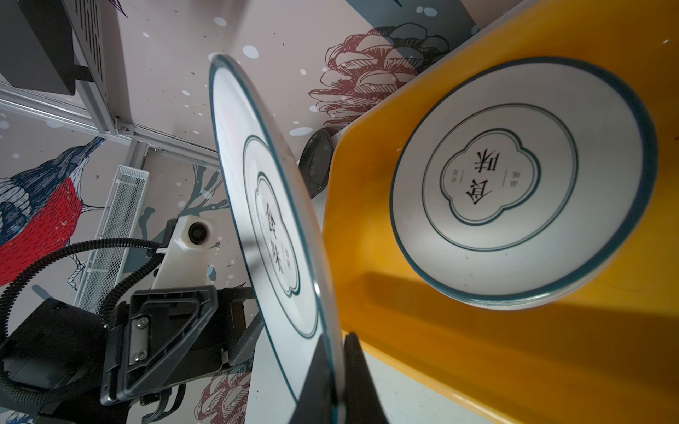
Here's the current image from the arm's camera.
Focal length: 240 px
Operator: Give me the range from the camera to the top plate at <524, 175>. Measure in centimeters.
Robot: Around 18.1 cm.
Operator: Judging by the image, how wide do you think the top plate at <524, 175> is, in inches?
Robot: Looks like 6.9 in.
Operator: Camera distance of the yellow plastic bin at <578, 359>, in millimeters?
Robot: Approximately 163 mm.
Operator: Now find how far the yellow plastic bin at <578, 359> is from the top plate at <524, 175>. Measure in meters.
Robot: I'd say 0.124 m.
